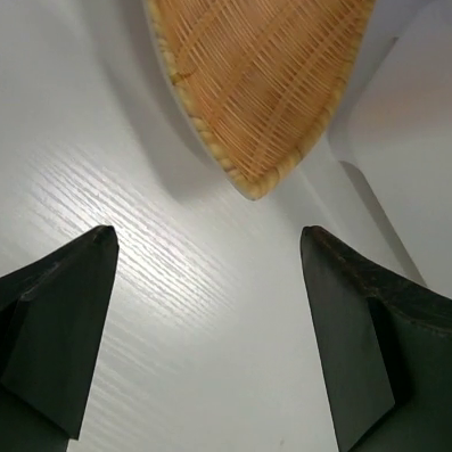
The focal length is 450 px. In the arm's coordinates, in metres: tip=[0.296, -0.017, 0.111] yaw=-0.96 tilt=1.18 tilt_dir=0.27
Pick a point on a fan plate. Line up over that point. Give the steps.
Fan plate: at (249, 42)
Going straight down, the gripper lands at: (88, 243)
Gap right in the image ≈ 0.100 m
Gap up in the image ≈ 0.135 m
Image right, in the arm's axes = (cos(yaw), sin(yaw)) = (cos(-0.96), sin(-0.96)) = (0.574, -0.819)
Image up, in the arm's axes = (-sin(yaw), cos(yaw)) = (0.819, 0.574)
Move = gap right × image right + gap up × image up = 0.100 × (0.574, -0.819) + 0.135 × (0.819, 0.574) = (0.168, -0.004) m
Target = tip + move = (0.296, -0.017) + (0.168, -0.004) = (0.464, -0.021) m
Length of the move = √(0.168² + (-0.004)²) = 0.168 m
Already lined up (within 0.02 m)? 0.168 ≥ 0.02, so no
